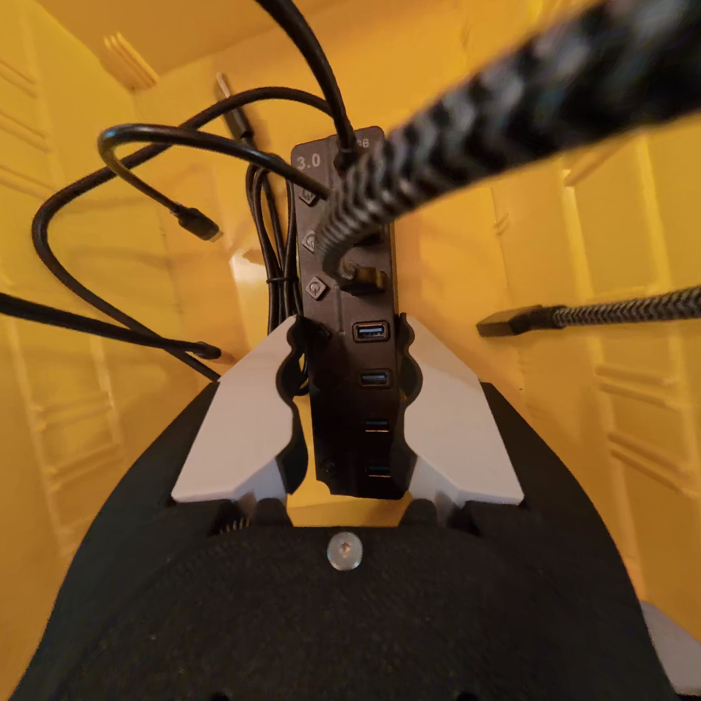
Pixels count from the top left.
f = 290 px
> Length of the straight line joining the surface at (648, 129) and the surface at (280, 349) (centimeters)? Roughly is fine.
11
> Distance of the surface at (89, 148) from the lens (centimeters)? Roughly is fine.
14
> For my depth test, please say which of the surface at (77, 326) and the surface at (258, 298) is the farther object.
surface at (258, 298)
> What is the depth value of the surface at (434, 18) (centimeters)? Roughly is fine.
15
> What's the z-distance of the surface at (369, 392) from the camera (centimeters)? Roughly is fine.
13
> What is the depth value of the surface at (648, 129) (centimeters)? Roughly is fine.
7
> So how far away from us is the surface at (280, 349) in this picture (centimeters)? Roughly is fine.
11
